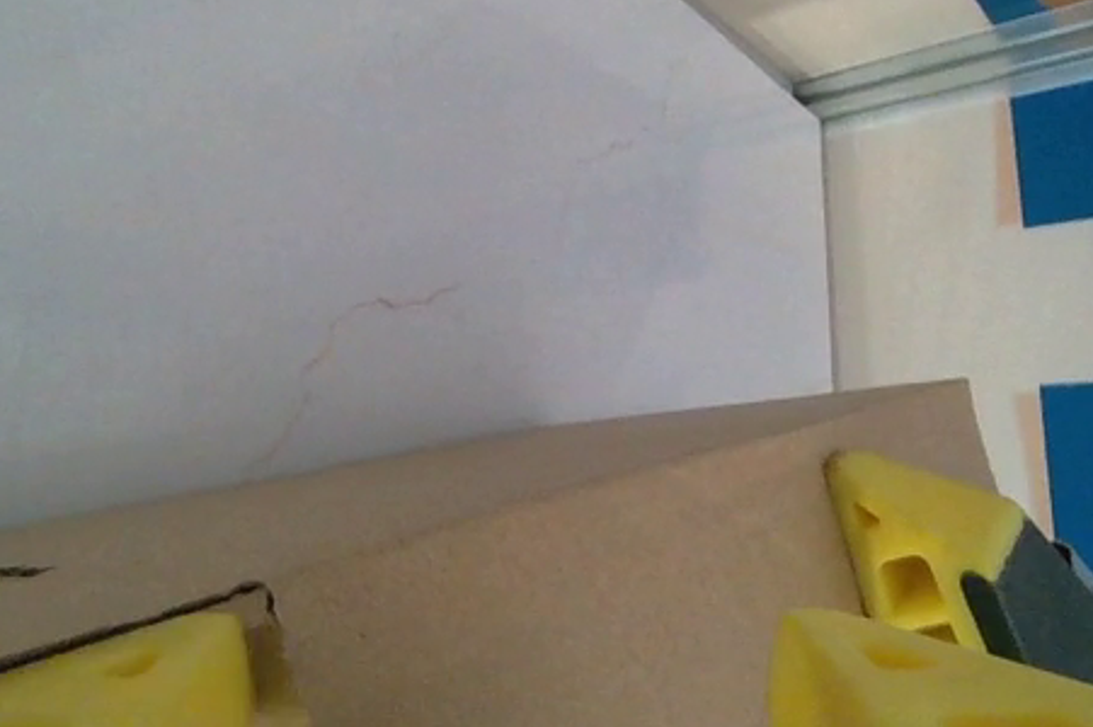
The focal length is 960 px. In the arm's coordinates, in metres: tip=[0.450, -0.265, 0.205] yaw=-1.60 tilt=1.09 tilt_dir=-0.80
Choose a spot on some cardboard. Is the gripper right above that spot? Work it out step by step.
Cardboard: at (527, 619)
Going straight down, the gripper lands at: (382, 647)
Offset right in the image ≈ 0.024 m
Offset up in the image ≈ 0.002 m
Image right, in the arm's axes = (cos(yaw), sin(yaw)) = (cos(-1.60), sin(-1.60)) = (-0.029, -1.000)
Image up, in the arm's axes = (-sin(yaw), cos(yaw)) = (1.000, -0.029)
Move = offset right * image right + offset up * image up = 0.024 * (-0.029, -1.000) + 0.002 * (1.000, -0.029) = (0.001, -0.024) m
Target = tip + move = (0.450, -0.265) + (0.001, -0.024) = (0.451, -0.289) m
Length of the move = sqrt(0.001^2 + (-0.024)^2) = 0.024 m
Lined up (within 0.02 m)? 0.024 >= 0.02, so no
